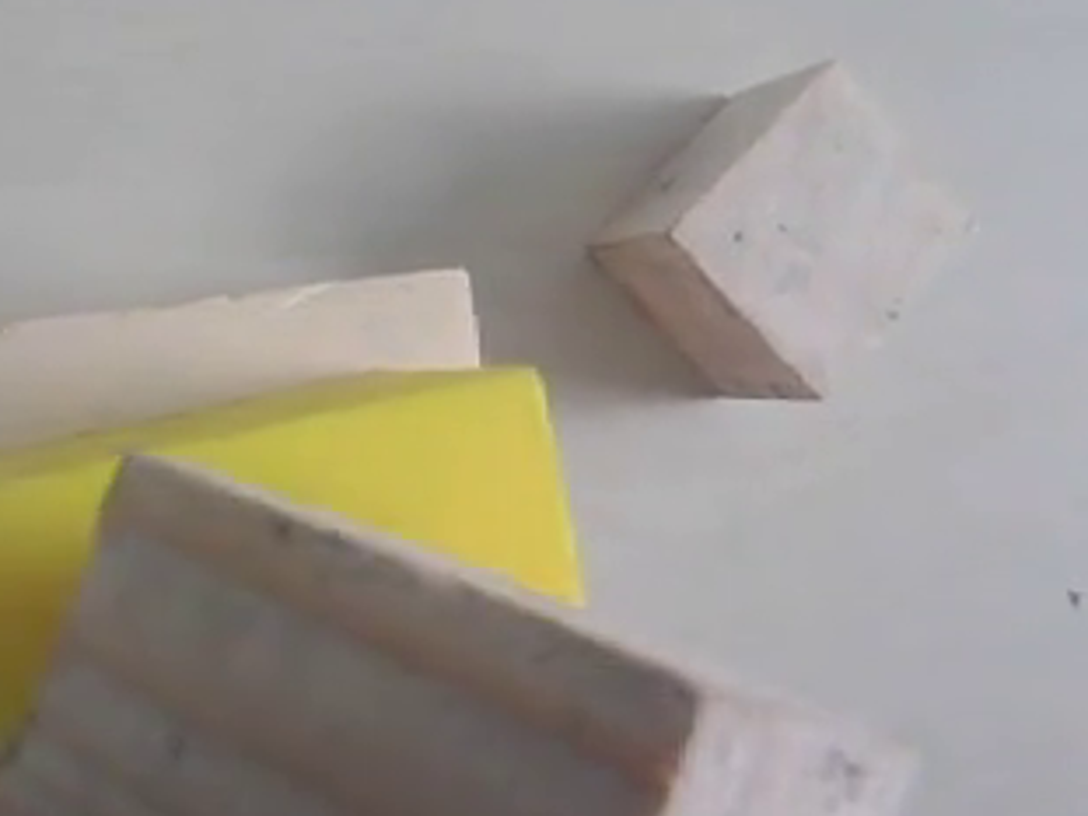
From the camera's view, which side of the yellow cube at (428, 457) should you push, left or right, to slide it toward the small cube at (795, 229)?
left
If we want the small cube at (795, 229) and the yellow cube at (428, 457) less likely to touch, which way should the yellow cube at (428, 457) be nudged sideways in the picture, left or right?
left
